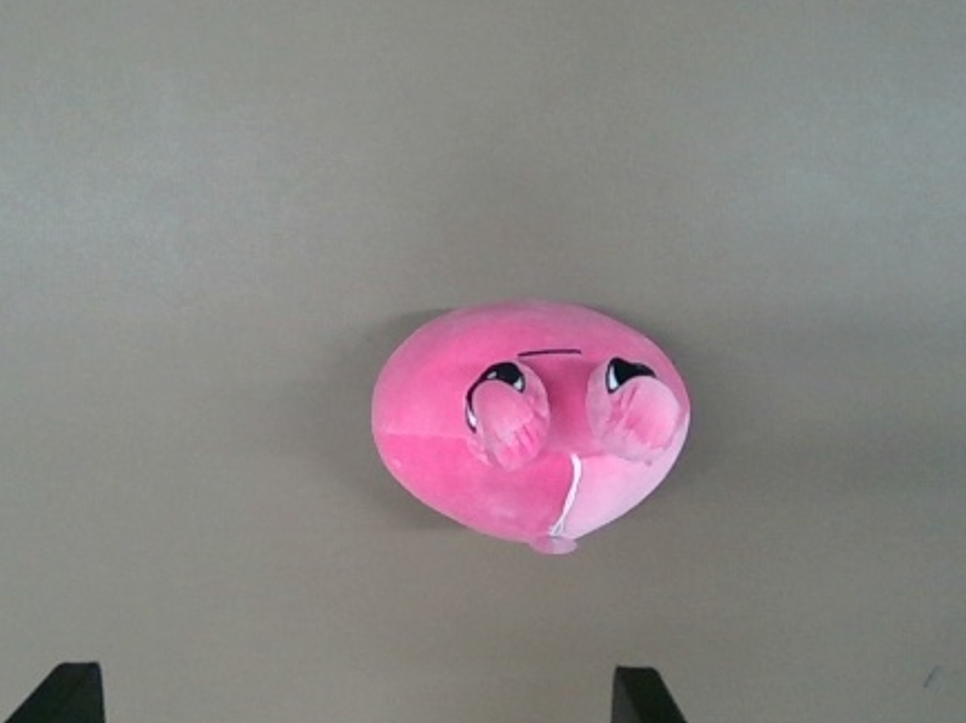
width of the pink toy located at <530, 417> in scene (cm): 17.2
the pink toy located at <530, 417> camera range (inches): 16.7
